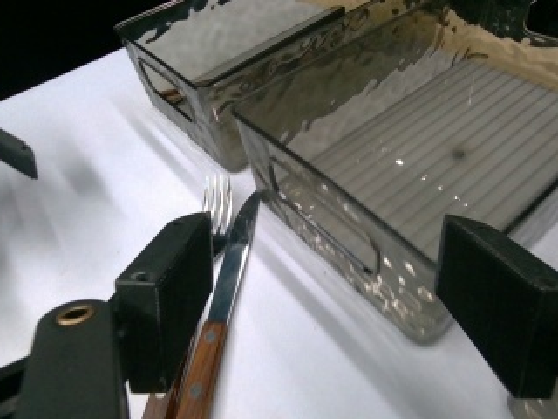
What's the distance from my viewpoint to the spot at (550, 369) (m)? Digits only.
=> 0.07
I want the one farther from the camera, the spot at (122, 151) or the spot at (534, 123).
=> spot at (122, 151)
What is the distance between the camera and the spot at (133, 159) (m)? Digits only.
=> 0.33
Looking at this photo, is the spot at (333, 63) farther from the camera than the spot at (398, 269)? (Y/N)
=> Y
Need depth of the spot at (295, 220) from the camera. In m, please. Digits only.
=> 0.23
